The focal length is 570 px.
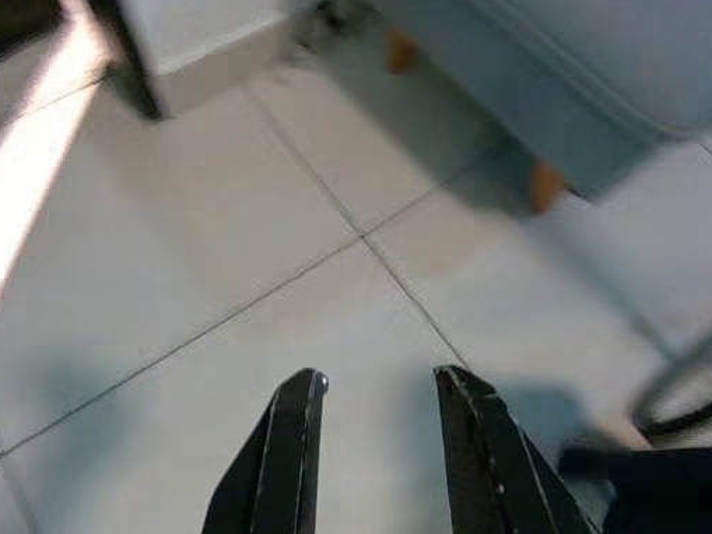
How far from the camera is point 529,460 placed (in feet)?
0.265

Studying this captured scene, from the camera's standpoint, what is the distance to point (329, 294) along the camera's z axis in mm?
846

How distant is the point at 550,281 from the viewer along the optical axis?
0.888 meters

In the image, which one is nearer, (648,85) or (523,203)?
(648,85)

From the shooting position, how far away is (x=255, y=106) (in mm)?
966

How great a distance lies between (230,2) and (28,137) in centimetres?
38.9

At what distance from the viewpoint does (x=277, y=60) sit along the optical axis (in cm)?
98.2

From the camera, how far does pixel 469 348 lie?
0.830 m

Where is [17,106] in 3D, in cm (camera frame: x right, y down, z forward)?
(-55.3, -26.2, 91.0)

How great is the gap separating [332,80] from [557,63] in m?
0.505

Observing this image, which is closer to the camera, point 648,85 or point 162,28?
point 648,85

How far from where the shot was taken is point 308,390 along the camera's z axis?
0.314ft

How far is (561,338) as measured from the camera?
2.789ft

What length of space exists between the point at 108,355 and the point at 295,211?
348 millimetres

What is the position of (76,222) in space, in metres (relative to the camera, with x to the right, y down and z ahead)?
(-0.423, -0.066, 0.843)

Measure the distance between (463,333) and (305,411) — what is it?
2.534ft

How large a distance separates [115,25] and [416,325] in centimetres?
58.7

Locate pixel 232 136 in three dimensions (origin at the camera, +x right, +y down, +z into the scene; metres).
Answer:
(-0.205, -0.216, 0.936)

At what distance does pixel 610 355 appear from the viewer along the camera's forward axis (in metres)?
0.848

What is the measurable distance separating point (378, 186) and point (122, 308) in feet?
1.433
